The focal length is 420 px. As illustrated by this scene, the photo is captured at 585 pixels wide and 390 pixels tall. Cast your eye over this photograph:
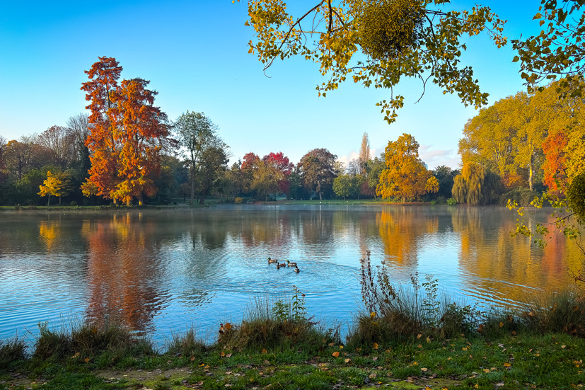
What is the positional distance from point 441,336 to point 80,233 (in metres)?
20.9

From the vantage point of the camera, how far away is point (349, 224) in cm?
2777

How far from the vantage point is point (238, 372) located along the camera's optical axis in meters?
4.91

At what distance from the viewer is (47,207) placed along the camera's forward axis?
44.4 metres

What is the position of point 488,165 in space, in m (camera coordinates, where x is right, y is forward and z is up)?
(28.31, 60.92, 4.18)

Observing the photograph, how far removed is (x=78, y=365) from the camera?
208 inches

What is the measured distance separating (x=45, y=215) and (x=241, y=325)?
36.2m

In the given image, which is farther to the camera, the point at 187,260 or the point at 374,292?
the point at 187,260

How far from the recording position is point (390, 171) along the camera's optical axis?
191 feet

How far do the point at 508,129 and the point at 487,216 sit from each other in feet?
93.5

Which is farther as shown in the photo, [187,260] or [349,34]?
[187,260]

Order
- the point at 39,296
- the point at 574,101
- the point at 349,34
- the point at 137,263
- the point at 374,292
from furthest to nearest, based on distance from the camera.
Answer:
the point at 574,101 > the point at 137,263 > the point at 39,296 > the point at 374,292 > the point at 349,34

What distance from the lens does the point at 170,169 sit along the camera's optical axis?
184 ft

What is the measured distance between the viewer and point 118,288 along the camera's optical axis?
34.9 feet

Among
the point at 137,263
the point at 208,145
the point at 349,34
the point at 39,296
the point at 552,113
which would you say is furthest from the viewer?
the point at 208,145

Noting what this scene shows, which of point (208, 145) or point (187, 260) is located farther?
point (208, 145)

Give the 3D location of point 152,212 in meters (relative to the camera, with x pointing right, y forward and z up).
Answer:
(-14.18, 42.94, -1.80)

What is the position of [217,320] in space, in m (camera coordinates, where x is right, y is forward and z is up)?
(-1.41, 7.96, -2.37)

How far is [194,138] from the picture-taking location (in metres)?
58.6

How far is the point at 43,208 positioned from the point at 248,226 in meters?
29.0

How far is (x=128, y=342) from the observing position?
6.16 metres

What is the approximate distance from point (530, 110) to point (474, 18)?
164ft

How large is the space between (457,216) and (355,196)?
43.8m
